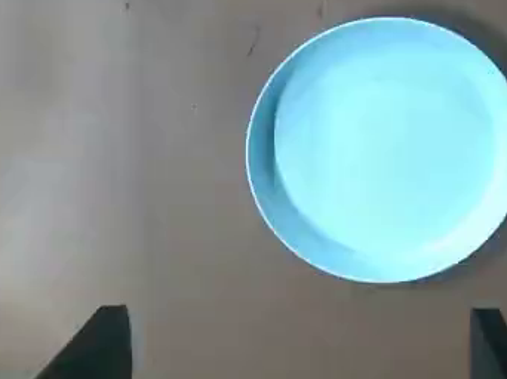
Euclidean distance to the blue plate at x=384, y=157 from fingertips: 249 millimetres.
